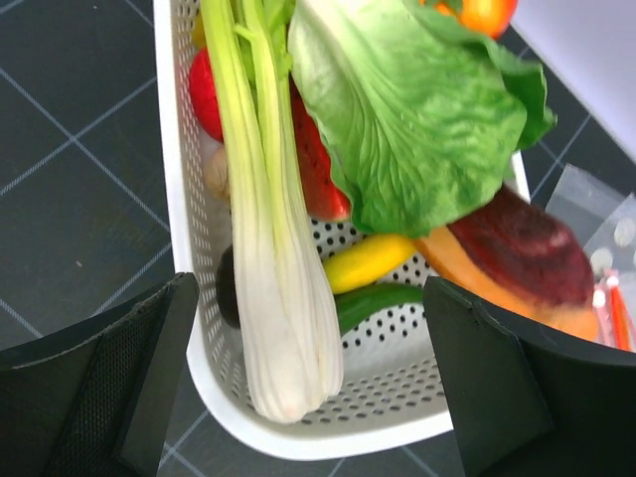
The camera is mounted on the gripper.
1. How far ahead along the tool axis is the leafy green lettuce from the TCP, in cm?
9.8 cm
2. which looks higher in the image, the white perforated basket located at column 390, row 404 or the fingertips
the fingertips
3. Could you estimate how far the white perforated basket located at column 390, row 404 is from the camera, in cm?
24.9 cm
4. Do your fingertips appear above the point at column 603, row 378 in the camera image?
yes
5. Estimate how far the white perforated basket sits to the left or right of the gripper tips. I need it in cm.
4.9 cm to the right
